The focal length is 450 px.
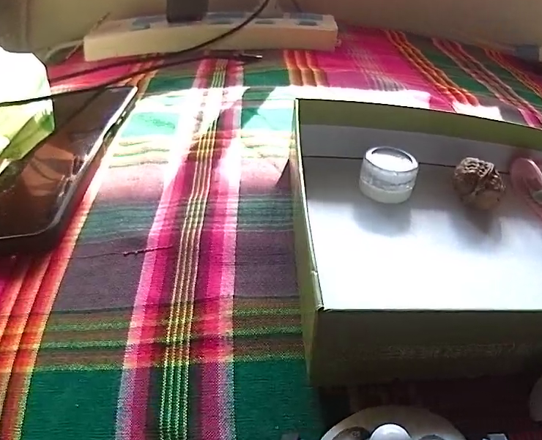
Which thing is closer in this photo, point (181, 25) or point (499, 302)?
point (499, 302)

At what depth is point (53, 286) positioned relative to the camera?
0.570 feet

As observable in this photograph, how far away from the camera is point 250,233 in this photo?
196 millimetres

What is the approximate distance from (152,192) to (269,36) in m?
0.26

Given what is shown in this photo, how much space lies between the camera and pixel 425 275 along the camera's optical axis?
6.88 inches

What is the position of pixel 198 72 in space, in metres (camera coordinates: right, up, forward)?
(-0.066, 0.125, 0.367)

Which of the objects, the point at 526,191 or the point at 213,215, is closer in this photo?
the point at 213,215

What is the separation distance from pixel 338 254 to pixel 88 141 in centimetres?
16.7

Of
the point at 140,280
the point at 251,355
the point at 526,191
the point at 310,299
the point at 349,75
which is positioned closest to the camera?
the point at 310,299

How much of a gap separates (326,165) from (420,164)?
2.15 inches

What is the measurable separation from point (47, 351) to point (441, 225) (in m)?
0.18

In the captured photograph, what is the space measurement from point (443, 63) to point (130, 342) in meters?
0.43

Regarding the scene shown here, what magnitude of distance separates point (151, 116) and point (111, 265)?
0.14 meters

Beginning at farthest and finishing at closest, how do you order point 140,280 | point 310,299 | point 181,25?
point 181,25, point 140,280, point 310,299

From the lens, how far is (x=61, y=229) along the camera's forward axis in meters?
0.20

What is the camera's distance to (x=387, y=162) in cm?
21.0

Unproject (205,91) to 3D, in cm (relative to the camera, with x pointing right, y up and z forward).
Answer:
(-5.2, 9.7, 32.9)

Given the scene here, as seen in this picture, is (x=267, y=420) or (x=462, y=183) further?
(x=462, y=183)

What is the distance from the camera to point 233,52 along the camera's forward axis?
0.41 m

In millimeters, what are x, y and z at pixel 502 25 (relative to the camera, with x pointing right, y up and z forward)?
(286, 285, 523)

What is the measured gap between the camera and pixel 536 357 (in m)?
0.12

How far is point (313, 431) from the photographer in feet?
0.41

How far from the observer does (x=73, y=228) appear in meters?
0.20
